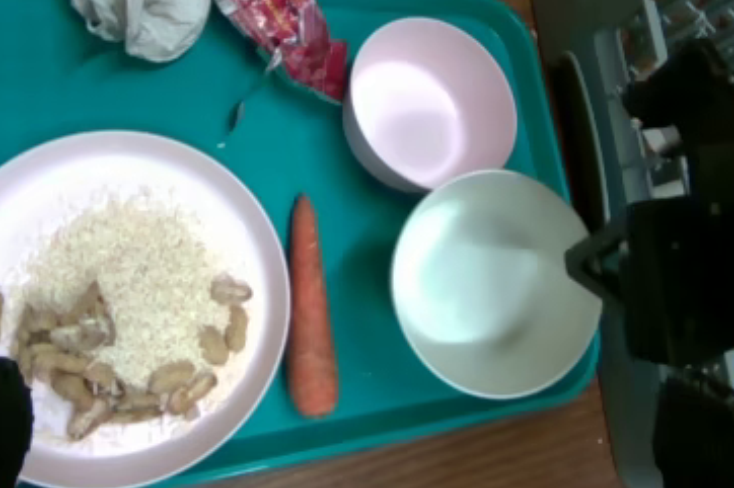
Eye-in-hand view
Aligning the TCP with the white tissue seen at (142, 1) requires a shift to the left.
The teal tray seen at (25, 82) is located 35.0 cm from the end effector's fingertips.
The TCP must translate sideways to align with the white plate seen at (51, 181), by 16.0 cm to the left.
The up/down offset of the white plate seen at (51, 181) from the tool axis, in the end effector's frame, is 9.5 cm down.
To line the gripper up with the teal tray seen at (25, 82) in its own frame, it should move 18.6 cm to the left and 5.4 cm down.
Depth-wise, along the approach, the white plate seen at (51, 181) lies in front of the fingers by 24.6 cm.
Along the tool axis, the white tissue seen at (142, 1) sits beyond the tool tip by 29.8 cm.
